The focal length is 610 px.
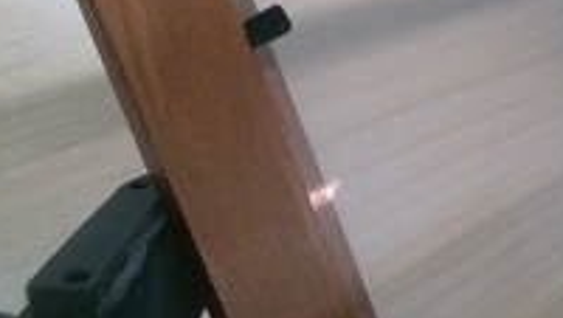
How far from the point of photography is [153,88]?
0.079 m

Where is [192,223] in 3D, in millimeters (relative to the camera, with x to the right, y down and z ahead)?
(-11, 8, 79)

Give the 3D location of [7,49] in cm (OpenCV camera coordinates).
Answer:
(-7.9, -3.2, 18.5)

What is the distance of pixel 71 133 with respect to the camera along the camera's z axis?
17.6 centimetres

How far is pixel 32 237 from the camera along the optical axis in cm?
15.7

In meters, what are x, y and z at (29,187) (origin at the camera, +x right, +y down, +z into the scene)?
(-0.065, 0.007, 0.164)

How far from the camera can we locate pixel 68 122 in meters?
0.177

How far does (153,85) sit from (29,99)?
0.371 feet

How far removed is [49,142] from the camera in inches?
6.79

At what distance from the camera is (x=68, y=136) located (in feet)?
0.573

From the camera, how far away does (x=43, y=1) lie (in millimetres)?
198

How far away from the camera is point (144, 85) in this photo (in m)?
0.078

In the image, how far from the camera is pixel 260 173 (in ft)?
0.279
